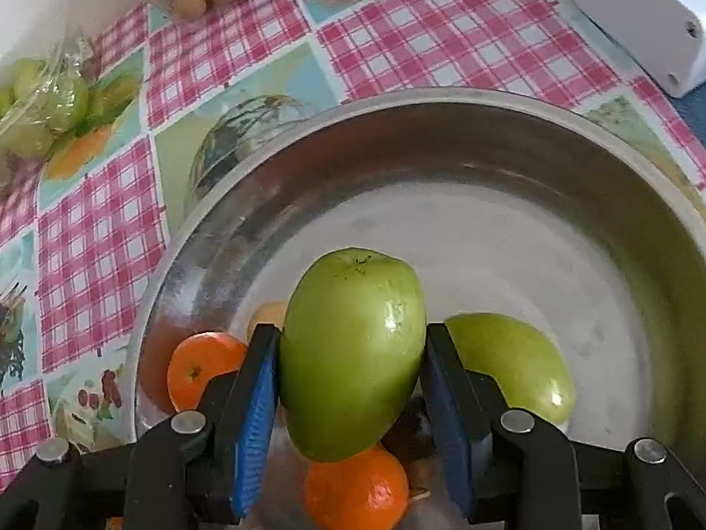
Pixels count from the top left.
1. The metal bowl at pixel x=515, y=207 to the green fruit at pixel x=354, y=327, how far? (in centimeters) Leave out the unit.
10.2
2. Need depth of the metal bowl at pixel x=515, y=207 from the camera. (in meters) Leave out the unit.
0.171
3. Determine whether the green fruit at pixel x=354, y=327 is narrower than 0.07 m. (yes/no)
Yes.
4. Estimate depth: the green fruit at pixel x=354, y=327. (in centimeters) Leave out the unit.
9.8
